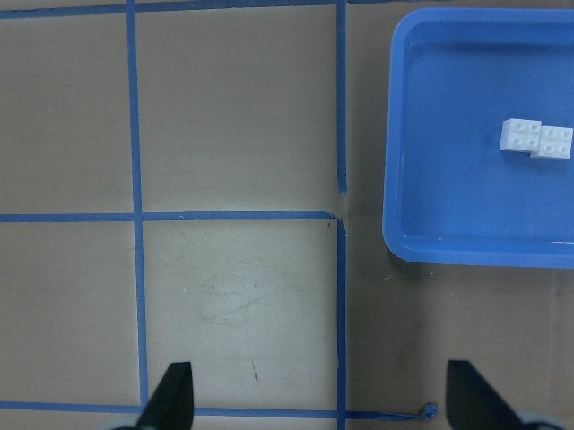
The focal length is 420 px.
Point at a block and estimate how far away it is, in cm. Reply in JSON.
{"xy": [521, 133], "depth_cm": 44.0}
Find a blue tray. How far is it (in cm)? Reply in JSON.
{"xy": [467, 202], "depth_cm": 46.9}
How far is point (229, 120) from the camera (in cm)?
48.2
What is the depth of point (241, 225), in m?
0.489
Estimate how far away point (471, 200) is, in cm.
46.9
